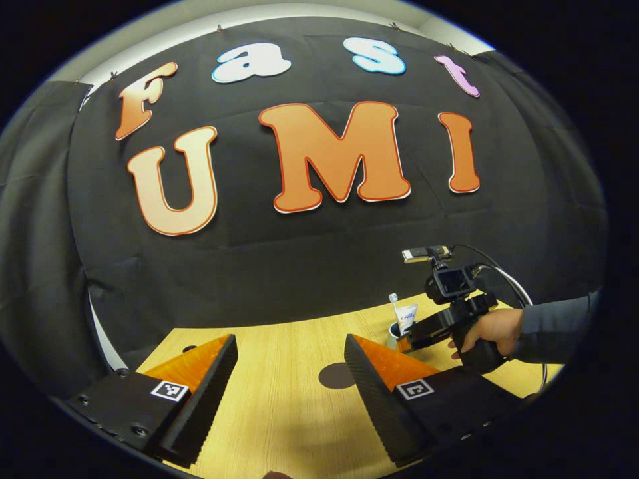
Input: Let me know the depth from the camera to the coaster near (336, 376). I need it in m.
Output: 0.407 meters.
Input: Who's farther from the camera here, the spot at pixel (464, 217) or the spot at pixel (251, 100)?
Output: Probably the spot at pixel (464, 217).
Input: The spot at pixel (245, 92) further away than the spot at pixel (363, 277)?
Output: No.
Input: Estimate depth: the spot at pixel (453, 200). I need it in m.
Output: Somewhere near 0.619 meters.
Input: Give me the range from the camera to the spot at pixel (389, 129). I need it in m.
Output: Around 0.502 meters.
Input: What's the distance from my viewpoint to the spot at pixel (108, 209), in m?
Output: 0.450 meters.
